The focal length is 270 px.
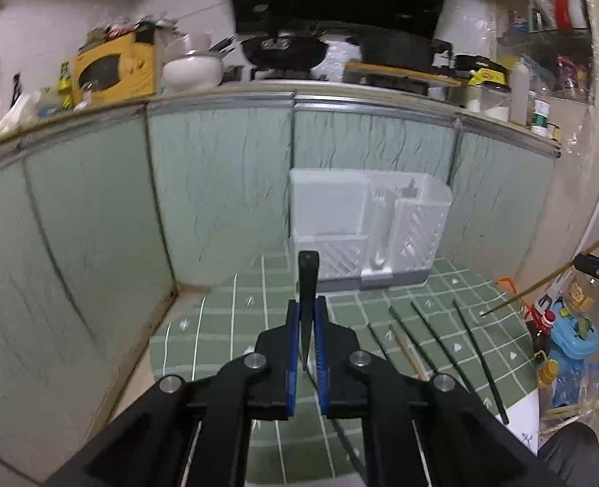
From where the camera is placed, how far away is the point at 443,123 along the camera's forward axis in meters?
0.601

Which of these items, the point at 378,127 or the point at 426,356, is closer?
the point at 426,356

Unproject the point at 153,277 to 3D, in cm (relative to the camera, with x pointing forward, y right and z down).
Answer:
(83.9, -51.0, 11.9)

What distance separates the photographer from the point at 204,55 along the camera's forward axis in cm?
58.2

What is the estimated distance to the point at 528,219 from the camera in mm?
685

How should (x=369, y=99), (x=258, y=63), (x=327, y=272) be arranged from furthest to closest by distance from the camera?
1. (x=258, y=63)
2. (x=369, y=99)
3. (x=327, y=272)

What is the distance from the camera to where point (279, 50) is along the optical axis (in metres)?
0.703

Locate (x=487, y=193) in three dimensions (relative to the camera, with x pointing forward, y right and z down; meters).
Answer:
(0.665, 0.569, -0.152)

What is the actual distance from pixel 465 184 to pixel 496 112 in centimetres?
26.9

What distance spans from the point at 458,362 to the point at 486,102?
77.6 cm

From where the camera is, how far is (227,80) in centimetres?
81.0

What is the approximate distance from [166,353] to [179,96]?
668mm

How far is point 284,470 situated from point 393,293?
12.83 inches

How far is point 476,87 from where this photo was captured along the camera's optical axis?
2.067 ft

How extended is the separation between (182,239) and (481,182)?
3.217 ft

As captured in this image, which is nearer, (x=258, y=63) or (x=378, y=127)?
(x=378, y=127)

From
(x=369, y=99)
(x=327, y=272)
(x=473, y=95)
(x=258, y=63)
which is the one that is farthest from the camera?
(x=258, y=63)

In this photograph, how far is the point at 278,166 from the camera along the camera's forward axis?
0.720 metres

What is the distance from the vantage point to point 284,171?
72.6cm

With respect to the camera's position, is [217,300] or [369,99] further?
[369,99]

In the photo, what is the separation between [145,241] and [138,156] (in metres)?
0.274

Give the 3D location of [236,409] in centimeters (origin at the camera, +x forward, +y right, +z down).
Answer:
(5.8, -1.6, 4.2)

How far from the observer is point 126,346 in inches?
26.19
